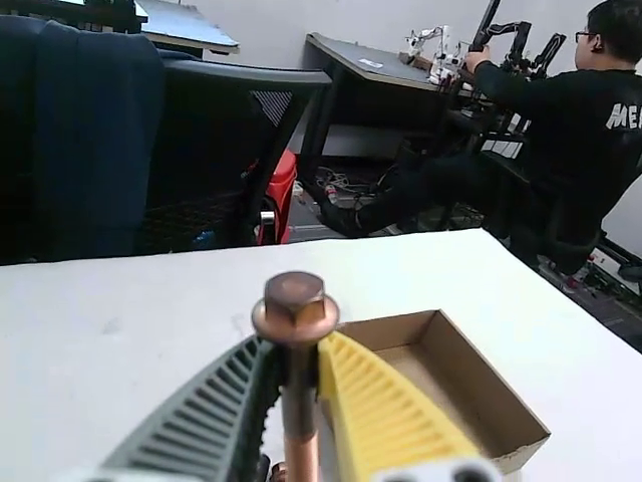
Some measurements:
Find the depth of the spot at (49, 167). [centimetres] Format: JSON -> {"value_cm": 58.7}
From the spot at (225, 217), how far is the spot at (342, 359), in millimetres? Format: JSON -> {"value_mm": 852}
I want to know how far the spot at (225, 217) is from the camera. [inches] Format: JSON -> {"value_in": 36.6}
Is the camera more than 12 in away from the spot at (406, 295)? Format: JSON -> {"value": true}
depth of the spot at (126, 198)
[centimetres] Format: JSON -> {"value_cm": 63.5}
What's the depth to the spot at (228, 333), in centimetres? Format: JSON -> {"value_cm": 49.3}
